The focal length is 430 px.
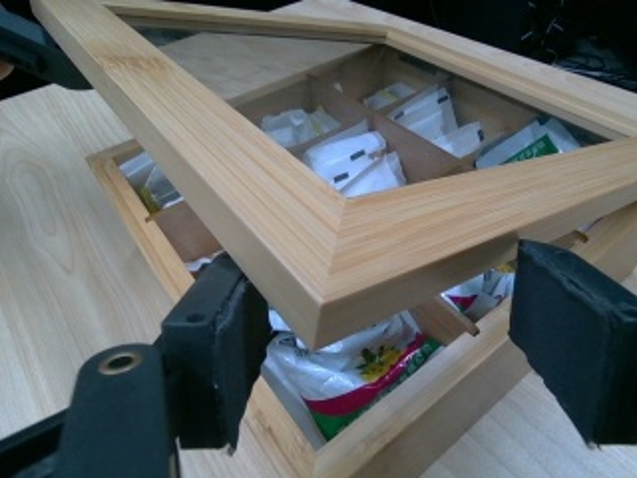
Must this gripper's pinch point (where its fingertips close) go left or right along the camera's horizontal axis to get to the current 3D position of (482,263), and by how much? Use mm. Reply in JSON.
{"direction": "right", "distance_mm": 19}

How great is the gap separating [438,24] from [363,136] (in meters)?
1.539

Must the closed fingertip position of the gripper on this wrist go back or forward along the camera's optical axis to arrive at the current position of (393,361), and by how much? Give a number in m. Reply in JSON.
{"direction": "forward", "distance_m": 0.058}

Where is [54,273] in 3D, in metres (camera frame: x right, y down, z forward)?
(-0.174, 0.023, 0.301)

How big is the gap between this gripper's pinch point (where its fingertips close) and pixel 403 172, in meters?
0.154

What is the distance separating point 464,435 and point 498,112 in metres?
0.189

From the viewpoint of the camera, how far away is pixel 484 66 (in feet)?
0.903

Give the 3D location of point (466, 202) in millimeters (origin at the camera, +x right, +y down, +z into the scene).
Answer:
(36, -9, 103)

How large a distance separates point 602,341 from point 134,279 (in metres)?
0.277

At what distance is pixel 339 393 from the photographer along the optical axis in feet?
0.525

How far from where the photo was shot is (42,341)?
0.263 meters

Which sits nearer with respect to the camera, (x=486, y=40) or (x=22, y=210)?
(x=22, y=210)

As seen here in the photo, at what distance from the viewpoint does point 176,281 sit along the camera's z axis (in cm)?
18.3

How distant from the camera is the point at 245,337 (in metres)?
0.079

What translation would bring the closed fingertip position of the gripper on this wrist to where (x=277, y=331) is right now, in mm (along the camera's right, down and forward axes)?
(-33, 29, 55)

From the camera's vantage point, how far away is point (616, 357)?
0.062 meters

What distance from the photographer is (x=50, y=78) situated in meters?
0.199

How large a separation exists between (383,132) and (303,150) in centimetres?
5.1

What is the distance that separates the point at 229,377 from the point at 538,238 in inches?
3.38

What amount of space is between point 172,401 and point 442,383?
100 millimetres

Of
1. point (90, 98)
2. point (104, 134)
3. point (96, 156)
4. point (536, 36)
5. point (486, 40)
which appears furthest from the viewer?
point (536, 36)

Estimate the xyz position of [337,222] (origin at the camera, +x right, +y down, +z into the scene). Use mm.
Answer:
(4, -3, 88)

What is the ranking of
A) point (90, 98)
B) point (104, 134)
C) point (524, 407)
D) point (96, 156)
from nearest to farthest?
point (524, 407), point (96, 156), point (104, 134), point (90, 98)

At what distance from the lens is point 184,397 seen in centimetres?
6.8

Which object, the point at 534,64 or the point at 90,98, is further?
the point at 90,98

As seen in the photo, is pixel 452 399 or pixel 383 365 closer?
pixel 452 399

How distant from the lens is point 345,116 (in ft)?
0.911
